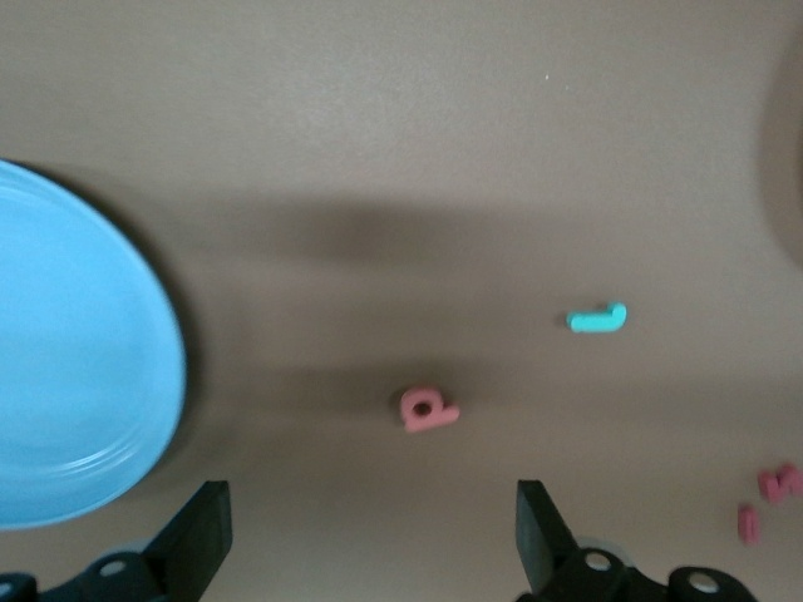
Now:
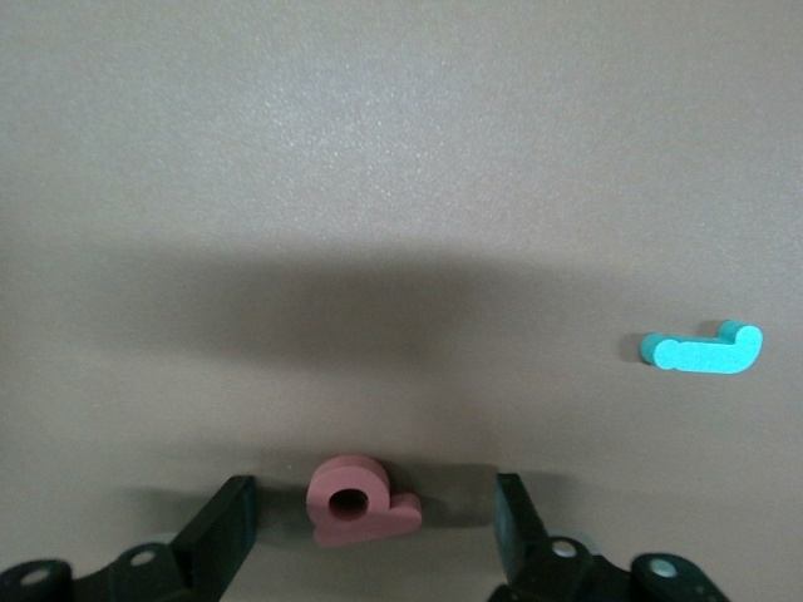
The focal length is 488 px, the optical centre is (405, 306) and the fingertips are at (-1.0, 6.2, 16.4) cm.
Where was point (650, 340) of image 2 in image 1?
[569, 315]
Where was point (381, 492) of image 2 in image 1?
[438, 403]
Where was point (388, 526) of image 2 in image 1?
[442, 419]
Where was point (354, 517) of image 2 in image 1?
[425, 416]
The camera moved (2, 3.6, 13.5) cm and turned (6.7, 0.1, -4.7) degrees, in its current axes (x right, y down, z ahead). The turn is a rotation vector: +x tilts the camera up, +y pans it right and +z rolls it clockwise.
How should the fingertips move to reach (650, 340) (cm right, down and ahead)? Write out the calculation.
Match in image 1: (569, 315)
Lens distortion: small
Corrected for the turn = (569, 315) rotated by (-6.7, -0.1, 4.7) degrees = (566, 386)
Disparity in x = 566 − 650 = -84 px
Pixels from centre = 566 − 405 = 161 px
Depth = (focal length × move right − pixels from centre × move ahead) / disparity = (488 × 2 − 161 × 13.5) / (-84) = (976 − 2173.5) / (-84) = -1197.5 / (-84) = 14.3 cm
Right of the camera = (x − centre x) × depth / focal length = (650 − 405) × 14.3 / 488 = 7.2 cm
Down from the camera = (y − centre y) × depth / focal length = (340 − 306) × 14.3 / 488 = 1.0 cm
Offset = (right, down, depth) − fingertips = (7.2, 1.0, 14.3) − (-1.0, 6.2, 16.4) = (8.2, -5.2, -2.1) cm
Between the fingers? no
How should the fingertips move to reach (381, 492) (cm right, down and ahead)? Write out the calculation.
Match in image 1: (438, 403)
Lens distortion: small
Corrected for the turn = (438, 403) rotated by (-6.7, -0.1, 4.7) degrees = (427, 466)
Disparity in x = 427 − 381 = 46 px
Pixels from centre = 427 − 405 = 22 px
Depth = (focal length × move right − pixels from centre × move ahead) / disparity = (488 × 2 − 22 × 13.5) / 46 = (976 − 297) / 46 = 679 / 46 = 14.8 cm
Right of the camera = (x − centre x) × depth / focal length = (381 − 405) × 14.8 / 488 = -0.7 cm
Down from the camera = (y − centre y) × depth / focal length = (492 − 306) × 14.8 / 488 = 5.6 cm
Offset = (right, down, depth) − fingertips = (-0.7, 5.6, 14.8) − (-1.0, 6.2, 16.4) = (0.3, -0.6, -1.6) cm
Between the fingers? yes
